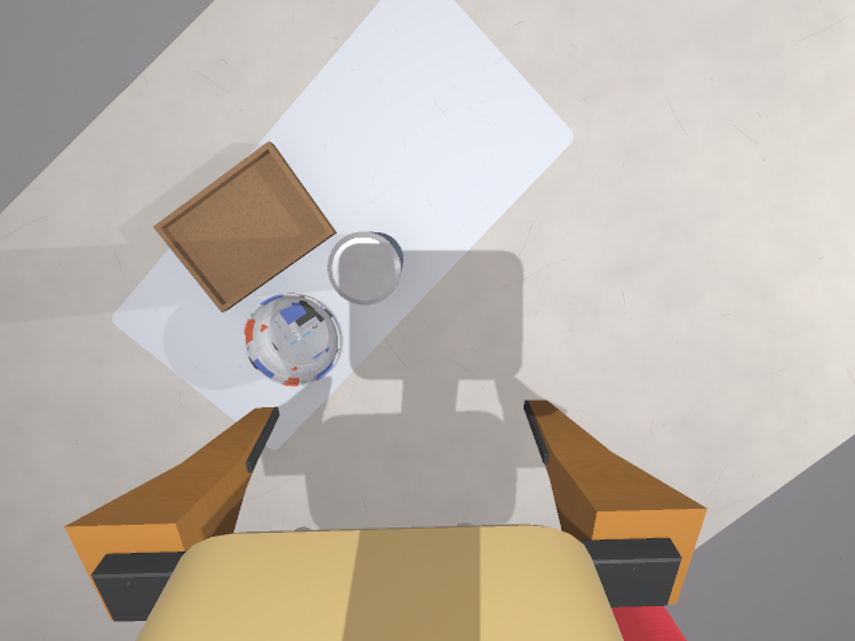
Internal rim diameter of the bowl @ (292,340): 88 mm
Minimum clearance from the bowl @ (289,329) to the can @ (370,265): 38 mm
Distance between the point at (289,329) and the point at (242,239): 99 mm
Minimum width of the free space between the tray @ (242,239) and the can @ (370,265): 21 mm
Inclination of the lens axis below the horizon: 79°
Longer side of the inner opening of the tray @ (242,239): 127 mm
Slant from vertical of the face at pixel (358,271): 90°
